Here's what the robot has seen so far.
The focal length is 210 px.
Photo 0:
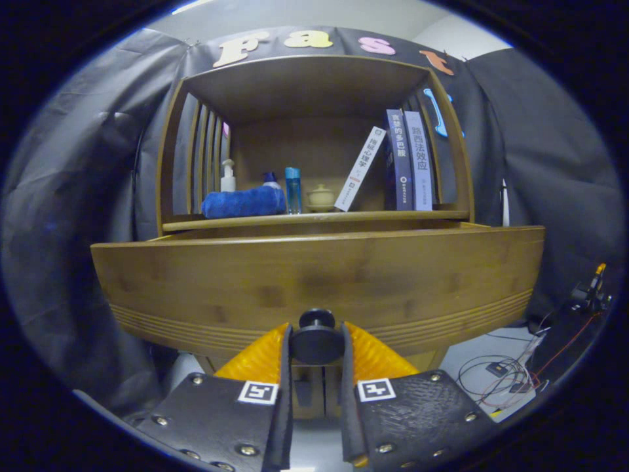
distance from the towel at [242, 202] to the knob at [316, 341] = 36.0 centimetres
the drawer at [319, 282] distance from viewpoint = 15.9 centimetres
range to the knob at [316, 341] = 12.5 centimetres
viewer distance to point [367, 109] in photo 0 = 55.0 centimetres
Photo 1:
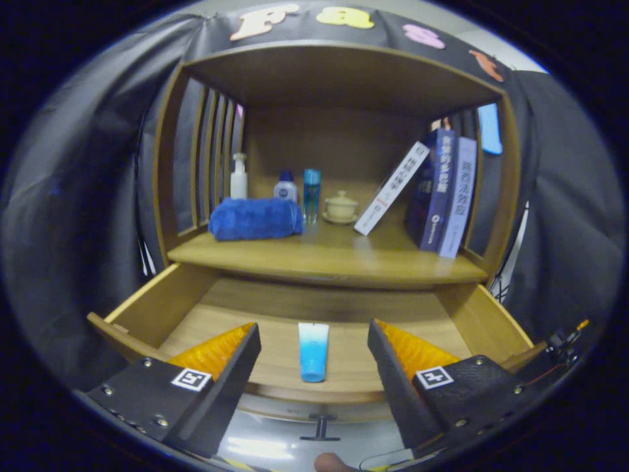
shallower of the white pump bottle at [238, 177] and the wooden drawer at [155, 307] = the wooden drawer
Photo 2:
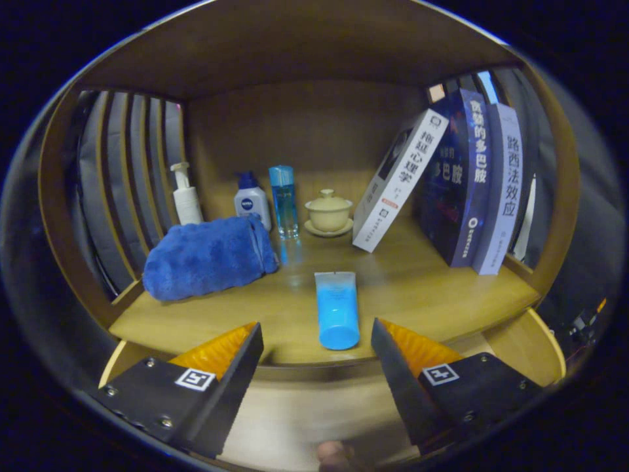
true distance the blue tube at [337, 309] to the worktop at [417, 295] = 11.8 centimetres
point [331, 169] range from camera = 42.6 centimetres
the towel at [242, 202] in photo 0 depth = 41.4 centimetres
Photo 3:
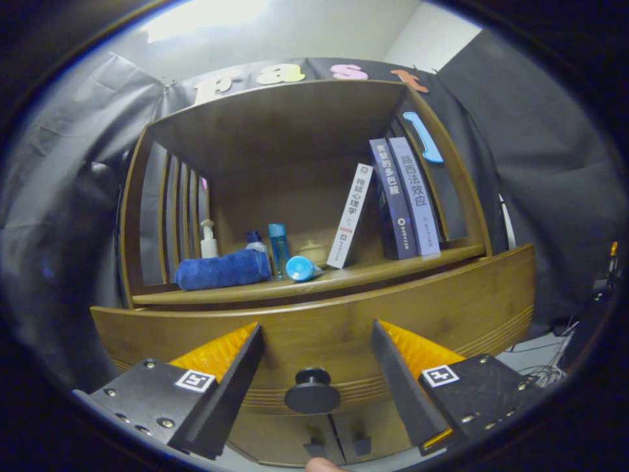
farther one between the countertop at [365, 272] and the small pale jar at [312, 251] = the small pale jar
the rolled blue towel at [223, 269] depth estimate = 34.3 centimetres
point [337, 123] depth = 45.8 centimetres
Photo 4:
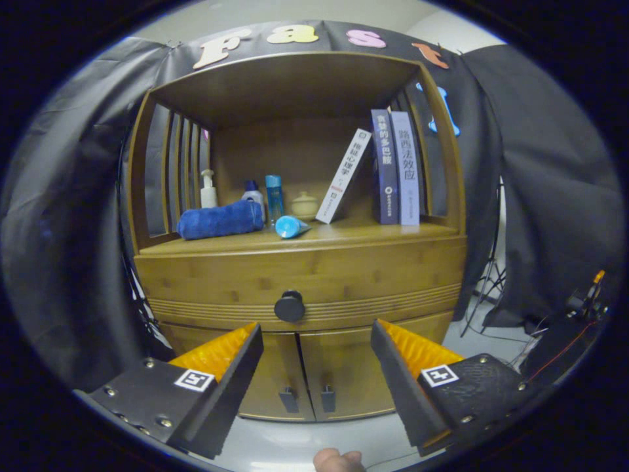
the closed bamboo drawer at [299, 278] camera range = 29.7 centimetres
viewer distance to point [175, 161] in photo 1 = 57.3 centimetres
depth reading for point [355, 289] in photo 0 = 15.9 centimetres
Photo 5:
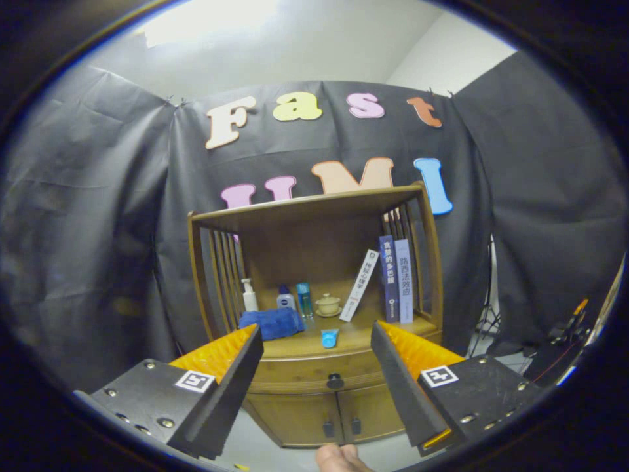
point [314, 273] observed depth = 78.5 centimetres
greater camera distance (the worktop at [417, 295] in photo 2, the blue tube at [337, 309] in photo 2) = the worktop
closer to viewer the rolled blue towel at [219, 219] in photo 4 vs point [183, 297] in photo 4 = point [183, 297] in photo 4
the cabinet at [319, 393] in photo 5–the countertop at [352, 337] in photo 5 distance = 19.2 centimetres
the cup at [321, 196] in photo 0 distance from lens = 57.1 centimetres
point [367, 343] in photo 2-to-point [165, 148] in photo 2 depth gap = 12.3 centimetres
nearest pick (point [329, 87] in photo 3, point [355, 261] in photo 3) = point [329, 87] in photo 3
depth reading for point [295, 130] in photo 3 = 46.5 centimetres
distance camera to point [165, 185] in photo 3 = 37.0 centimetres
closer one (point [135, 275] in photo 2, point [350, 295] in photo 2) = point [350, 295] in photo 2
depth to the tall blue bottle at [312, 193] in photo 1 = 53.1 centimetres
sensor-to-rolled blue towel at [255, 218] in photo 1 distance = 37.5 centimetres
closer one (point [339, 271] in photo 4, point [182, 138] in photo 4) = point [339, 271] in photo 4
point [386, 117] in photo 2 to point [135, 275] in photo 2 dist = 56.1 centimetres
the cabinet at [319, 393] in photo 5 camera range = 39.1 centimetres
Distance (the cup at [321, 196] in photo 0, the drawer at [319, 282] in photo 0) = 44.3 centimetres
